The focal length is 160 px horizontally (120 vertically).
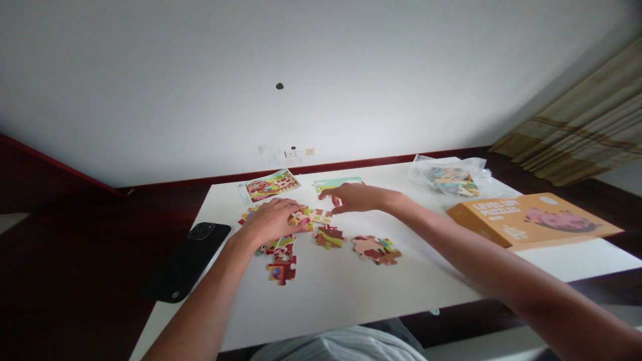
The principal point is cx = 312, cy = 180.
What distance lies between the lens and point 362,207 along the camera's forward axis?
28.8 centimetres

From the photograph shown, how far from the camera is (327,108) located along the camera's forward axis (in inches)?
47.24

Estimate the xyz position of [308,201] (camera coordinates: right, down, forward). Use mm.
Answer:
(-12, 81, 442)

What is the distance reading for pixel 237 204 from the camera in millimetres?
447

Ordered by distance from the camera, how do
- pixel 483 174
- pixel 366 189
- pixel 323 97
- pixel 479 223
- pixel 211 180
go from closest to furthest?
pixel 366 189, pixel 479 223, pixel 483 174, pixel 323 97, pixel 211 180

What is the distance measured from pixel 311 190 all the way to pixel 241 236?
0.254 m

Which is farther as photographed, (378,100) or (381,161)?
(381,161)

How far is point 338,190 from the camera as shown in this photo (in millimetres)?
325

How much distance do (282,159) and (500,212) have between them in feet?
4.215

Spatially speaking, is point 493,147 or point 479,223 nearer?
point 479,223

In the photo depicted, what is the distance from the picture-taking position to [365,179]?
1.691 ft

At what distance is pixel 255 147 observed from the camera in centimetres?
127.1

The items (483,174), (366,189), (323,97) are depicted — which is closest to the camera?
(366,189)

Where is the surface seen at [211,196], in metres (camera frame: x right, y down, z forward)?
(-0.316, 0.068, 0.483)

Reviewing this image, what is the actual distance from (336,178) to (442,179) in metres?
0.313

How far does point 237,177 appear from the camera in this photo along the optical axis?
139.4 centimetres

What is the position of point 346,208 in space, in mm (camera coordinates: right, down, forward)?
(68, 78, 314)

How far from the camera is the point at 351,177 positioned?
51.7 centimetres

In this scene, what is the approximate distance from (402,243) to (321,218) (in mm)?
188

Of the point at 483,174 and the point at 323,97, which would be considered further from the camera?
the point at 323,97

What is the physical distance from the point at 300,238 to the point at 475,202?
1.350 ft

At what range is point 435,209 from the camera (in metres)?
0.403

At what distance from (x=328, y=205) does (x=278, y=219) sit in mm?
155
